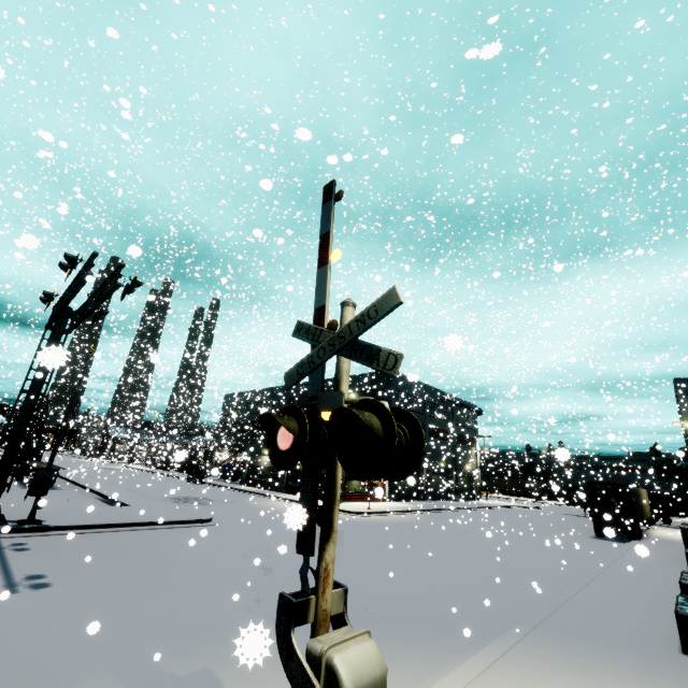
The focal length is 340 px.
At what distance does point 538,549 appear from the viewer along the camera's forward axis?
19219 millimetres

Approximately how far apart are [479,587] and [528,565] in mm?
5346

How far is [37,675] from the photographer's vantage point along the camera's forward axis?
17.6ft

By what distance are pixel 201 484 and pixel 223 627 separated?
39.1m

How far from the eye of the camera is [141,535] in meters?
14.6

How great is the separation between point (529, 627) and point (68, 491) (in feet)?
108

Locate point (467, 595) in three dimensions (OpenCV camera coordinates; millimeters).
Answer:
(3869, 7890, 10812)

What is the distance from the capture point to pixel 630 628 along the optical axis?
8.59 meters

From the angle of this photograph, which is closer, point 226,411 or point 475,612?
point 475,612

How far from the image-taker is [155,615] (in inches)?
303

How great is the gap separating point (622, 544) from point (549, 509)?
108 feet

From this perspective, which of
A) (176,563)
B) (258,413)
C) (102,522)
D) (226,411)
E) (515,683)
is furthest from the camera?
(226,411)

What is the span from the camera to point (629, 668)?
664cm

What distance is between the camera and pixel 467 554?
1658cm

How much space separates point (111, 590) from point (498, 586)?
39.2ft

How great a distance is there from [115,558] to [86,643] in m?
5.92

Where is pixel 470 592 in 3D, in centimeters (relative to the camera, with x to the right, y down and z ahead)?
(405, 799, 1104)

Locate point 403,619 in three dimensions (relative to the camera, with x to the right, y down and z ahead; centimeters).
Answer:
(149, 688, 859)

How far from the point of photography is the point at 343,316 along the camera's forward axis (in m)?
4.32

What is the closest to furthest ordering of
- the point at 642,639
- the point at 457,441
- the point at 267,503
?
the point at 642,639 → the point at 267,503 → the point at 457,441

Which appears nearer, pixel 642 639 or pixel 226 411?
pixel 642 639

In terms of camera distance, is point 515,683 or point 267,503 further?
point 267,503

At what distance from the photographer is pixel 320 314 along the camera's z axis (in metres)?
4.74
